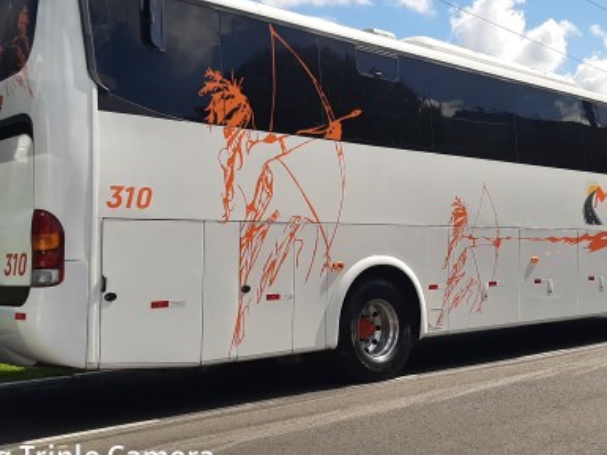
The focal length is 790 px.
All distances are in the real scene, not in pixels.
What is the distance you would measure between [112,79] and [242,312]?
229 centimetres

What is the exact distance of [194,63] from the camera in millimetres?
6837

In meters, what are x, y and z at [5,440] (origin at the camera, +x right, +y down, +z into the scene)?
(-2.28, 1.63, 6.15)

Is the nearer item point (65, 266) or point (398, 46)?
point (65, 266)

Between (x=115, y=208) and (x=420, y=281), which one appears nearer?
(x=115, y=208)

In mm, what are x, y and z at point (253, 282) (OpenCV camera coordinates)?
(-455, 499, 7170)

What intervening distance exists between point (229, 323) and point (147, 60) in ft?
7.71

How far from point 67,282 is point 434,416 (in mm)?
3133

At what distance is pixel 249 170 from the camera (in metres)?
7.20

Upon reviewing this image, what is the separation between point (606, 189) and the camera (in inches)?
453

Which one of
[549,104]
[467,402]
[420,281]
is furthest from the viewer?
[549,104]

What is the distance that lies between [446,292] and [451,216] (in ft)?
2.88

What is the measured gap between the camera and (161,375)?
936 centimetres

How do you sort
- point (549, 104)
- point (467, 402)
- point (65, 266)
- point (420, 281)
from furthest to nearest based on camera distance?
point (549, 104), point (420, 281), point (467, 402), point (65, 266)

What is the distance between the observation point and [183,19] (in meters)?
6.81

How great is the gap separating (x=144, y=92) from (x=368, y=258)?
2937 mm

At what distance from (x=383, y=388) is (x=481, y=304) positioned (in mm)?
2096

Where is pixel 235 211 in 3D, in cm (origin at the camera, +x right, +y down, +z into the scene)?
(-61, -14, 709)

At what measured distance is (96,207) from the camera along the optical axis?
6164mm

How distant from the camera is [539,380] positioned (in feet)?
26.8

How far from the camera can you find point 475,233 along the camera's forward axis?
939 cm

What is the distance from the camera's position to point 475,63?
9721 mm

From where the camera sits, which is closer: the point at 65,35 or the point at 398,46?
the point at 65,35
